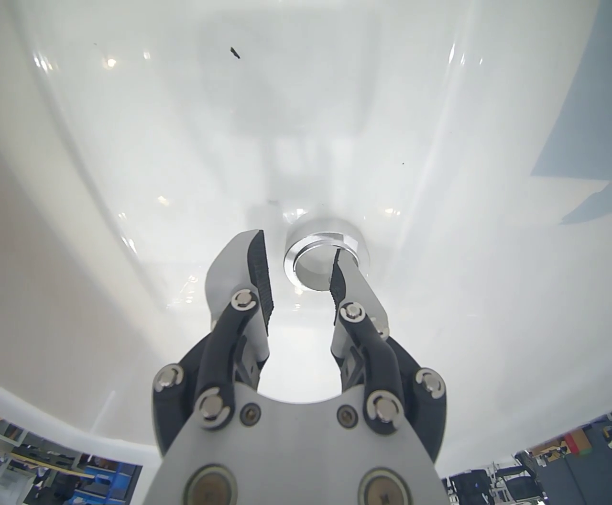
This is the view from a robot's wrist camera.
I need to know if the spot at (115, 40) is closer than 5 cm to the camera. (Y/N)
N
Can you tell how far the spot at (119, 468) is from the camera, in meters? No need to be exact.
3.42 m
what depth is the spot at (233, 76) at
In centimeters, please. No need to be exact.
9 cm
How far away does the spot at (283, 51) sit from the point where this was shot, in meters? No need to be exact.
0.08 m
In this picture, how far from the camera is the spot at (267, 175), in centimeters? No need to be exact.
11 cm
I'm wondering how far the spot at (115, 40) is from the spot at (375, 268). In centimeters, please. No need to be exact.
17 cm
